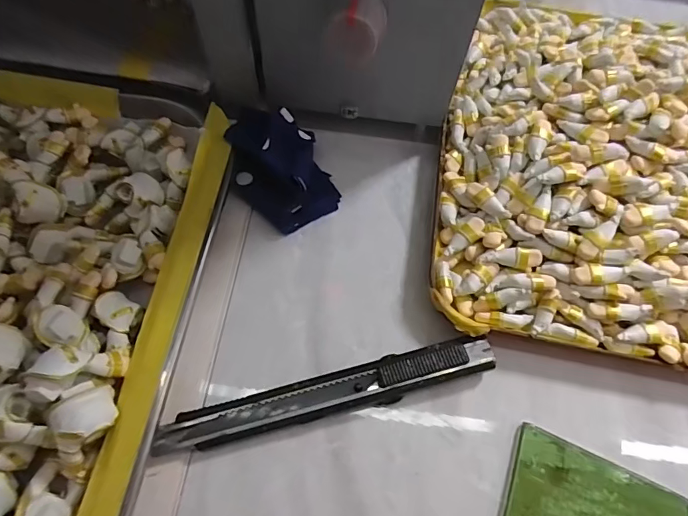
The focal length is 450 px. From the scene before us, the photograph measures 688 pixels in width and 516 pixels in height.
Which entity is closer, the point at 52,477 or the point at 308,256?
the point at 52,477

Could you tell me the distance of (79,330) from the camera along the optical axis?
6.52 inches

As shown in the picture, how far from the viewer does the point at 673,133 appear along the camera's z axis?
7.65 inches

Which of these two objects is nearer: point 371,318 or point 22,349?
point 22,349

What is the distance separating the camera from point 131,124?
0.698 feet

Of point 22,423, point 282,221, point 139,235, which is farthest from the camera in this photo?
point 282,221

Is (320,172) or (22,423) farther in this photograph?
(320,172)

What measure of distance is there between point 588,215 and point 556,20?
0.445 feet

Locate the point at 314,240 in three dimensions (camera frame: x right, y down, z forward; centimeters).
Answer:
(-1.4, -0.8, 21.0)

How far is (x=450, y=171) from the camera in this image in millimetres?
213

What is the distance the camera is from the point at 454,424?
0.177 meters

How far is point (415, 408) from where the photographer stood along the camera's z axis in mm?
178

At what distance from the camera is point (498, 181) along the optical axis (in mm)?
202

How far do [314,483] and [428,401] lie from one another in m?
0.053

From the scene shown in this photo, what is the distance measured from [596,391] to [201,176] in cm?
18.8

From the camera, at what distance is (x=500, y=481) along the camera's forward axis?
0.555ft

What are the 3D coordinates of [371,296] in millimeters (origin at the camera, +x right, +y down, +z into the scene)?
(12, 17, 198)

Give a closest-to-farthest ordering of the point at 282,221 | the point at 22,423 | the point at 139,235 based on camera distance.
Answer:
the point at 22,423, the point at 139,235, the point at 282,221

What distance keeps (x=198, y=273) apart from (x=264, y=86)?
96 mm

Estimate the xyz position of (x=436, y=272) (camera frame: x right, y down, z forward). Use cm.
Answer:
(3.9, 0.6, 19.1)

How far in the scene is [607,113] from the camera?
0.199 m

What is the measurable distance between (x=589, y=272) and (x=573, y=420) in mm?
59

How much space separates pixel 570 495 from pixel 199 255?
0.543 ft
